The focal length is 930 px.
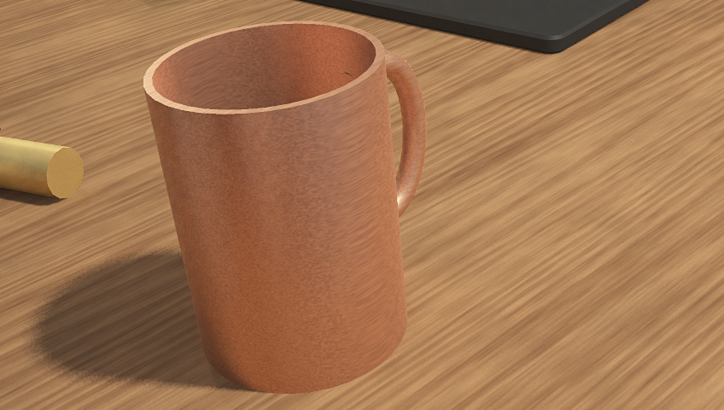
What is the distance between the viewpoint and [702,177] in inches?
17.49

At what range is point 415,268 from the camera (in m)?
0.400

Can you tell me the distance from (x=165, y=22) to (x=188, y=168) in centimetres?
45.1

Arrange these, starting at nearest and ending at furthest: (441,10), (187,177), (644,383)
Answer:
1. (187,177)
2. (644,383)
3. (441,10)

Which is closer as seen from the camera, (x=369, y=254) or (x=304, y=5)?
(x=369, y=254)

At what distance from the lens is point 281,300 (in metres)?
0.317

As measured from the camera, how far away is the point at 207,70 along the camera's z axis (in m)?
0.349

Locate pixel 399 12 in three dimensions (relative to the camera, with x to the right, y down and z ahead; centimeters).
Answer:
(2.7, -13.8, 66.7)

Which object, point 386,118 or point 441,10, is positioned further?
point 441,10

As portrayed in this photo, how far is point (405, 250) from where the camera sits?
1.356ft

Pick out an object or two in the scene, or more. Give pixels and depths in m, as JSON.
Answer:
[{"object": "mug", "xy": [289, 196], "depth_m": 0.298}]

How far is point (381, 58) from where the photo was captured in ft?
1.020

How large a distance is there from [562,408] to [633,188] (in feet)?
0.514

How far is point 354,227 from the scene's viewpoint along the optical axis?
1.031ft

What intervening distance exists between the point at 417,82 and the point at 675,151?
167 millimetres

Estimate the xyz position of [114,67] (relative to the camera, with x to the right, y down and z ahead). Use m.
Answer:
(-0.172, -0.095, 0.647)

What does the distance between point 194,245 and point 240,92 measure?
71mm

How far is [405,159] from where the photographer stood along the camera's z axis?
390mm
